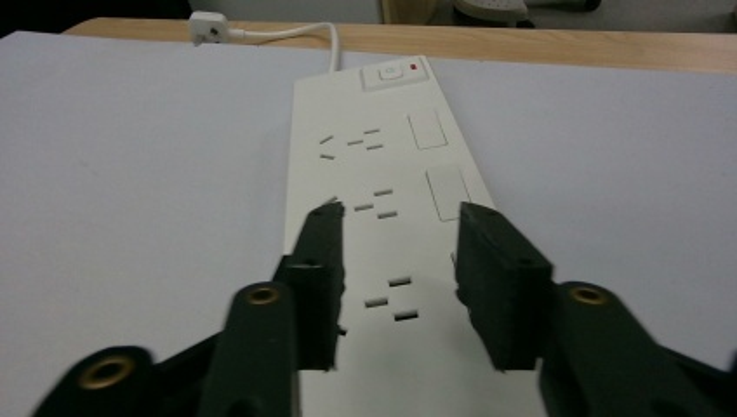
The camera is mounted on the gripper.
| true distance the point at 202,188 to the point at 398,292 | 14.6 cm. |
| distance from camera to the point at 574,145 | 19.5 cm. |
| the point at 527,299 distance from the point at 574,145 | 15.5 cm. |
